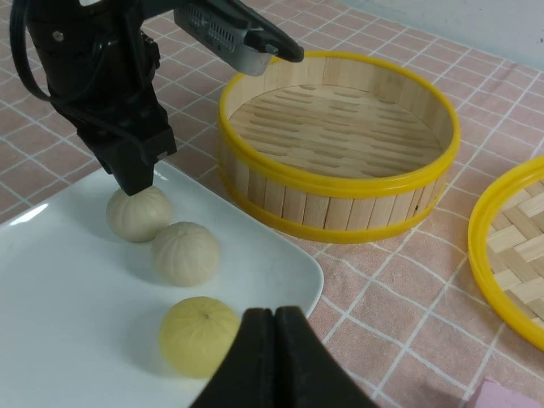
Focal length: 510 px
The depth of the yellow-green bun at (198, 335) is 324 millimetres.
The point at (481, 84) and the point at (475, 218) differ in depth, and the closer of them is the point at (475, 218).
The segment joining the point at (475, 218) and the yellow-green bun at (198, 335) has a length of 275 millimetres.
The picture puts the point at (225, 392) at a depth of 79 millimetres.
